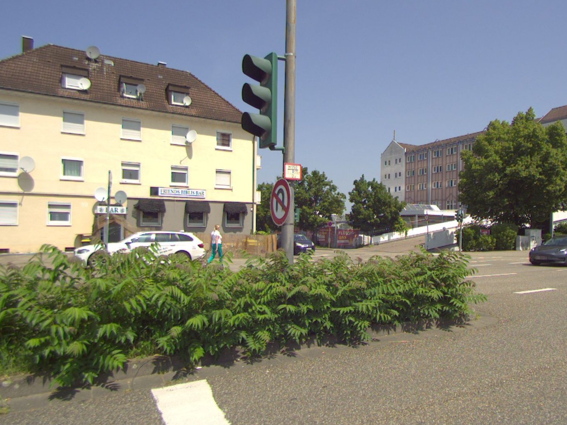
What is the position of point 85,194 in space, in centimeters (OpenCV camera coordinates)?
(-1268, -113, 2699)

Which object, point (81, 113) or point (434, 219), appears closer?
point (81, 113)

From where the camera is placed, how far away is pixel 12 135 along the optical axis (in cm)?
2542

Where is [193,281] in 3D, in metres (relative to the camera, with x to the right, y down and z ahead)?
(-0.99, 0.73, 4.54)

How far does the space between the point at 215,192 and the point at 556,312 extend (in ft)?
85.8

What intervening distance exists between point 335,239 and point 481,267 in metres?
30.0

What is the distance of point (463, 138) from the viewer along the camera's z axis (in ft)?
228

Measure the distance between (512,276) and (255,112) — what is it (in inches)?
433

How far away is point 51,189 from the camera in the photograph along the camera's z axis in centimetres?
2614

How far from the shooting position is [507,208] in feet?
102

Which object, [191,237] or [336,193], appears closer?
[191,237]

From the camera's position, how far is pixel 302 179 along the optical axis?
4922cm

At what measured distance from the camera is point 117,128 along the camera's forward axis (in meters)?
27.8

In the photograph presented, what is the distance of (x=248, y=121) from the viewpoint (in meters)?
5.11

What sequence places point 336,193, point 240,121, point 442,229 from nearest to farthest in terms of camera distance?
point 240,121 < point 442,229 < point 336,193

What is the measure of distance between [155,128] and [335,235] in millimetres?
23871

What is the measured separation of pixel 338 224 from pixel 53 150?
1109 inches

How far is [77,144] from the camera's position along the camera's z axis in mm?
26855

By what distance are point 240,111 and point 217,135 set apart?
2686cm

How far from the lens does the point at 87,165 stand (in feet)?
88.8

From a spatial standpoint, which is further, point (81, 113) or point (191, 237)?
point (81, 113)

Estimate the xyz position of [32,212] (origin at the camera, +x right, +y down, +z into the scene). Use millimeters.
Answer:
(-15260, 46, 25753)

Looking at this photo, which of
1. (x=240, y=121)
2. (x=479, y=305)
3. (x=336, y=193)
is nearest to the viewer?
(x=240, y=121)
